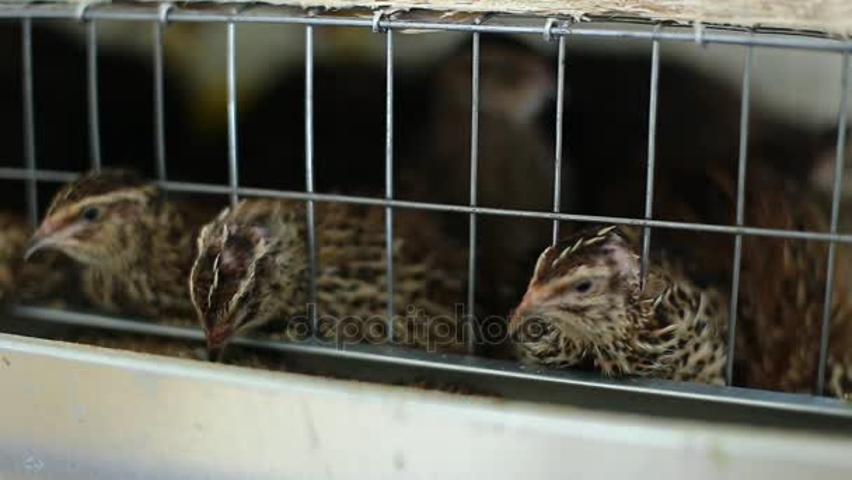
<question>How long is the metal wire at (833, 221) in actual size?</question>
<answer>13 cm end to end.</answer>
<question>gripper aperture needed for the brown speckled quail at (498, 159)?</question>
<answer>Somewhere near 9 cm.</answer>
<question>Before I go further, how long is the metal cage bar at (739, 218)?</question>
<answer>Maybe 13 cm.</answer>
